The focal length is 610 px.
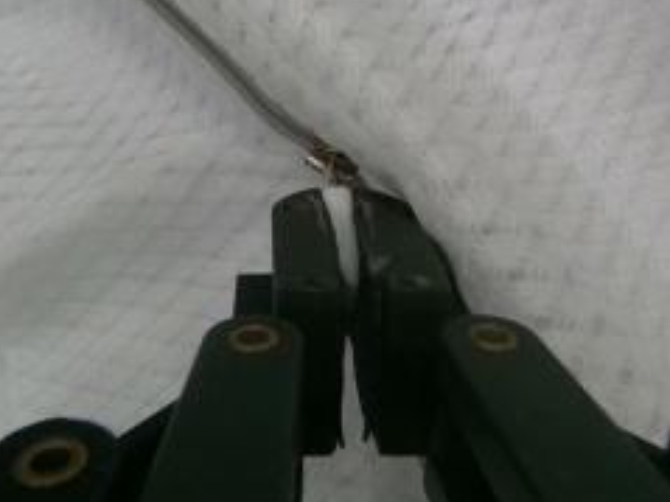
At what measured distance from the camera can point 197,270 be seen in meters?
0.12

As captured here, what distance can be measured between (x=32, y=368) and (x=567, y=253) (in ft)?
0.35

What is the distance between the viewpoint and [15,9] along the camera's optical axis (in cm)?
15.7

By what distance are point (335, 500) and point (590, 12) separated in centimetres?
10.8

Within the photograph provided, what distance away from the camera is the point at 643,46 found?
12.4 centimetres

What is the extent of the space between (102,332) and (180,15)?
64 mm

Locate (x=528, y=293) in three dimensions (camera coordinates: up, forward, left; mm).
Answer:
(-6, 94, -29)

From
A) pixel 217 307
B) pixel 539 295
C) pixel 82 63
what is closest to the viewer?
pixel 539 295

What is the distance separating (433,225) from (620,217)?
0.04 metres

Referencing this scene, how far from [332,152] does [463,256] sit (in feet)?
0.10

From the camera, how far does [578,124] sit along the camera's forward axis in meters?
0.12

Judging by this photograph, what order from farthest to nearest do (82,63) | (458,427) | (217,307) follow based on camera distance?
(82,63) > (217,307) > (458,427)

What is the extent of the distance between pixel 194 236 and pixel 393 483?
0.06 m

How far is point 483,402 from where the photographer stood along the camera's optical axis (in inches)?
2.46

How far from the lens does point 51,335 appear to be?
0.12 meters

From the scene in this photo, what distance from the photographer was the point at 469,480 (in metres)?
0.07

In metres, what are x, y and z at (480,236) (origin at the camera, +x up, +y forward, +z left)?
(0.002, 0.093, -0.022)

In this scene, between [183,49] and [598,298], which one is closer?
[598,298]

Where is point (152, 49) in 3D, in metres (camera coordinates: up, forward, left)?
(0.048, 0.140, 0.043)

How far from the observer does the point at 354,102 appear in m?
0.10

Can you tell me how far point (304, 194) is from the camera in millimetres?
98

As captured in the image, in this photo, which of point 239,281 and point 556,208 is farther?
point 556,208

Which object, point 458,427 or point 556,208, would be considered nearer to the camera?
point 458,427
